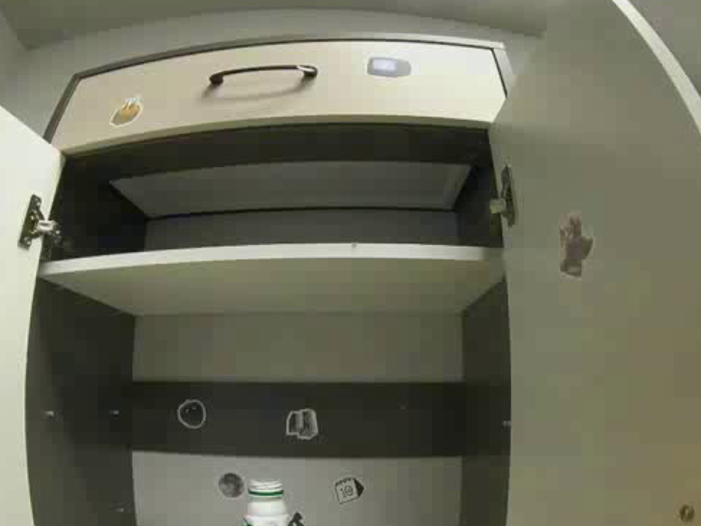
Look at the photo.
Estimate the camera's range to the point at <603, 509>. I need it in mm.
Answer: Somewhere near 191 millimetres.
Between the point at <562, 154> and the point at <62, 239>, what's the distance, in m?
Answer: Roughly 0.497 metres in a straight line.
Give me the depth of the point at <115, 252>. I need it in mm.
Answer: Depth: 584 millimetres.
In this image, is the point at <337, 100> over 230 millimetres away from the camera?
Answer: yes
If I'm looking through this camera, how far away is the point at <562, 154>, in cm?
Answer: The depth is 29.0 centimetres.
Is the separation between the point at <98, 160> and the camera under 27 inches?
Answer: yes
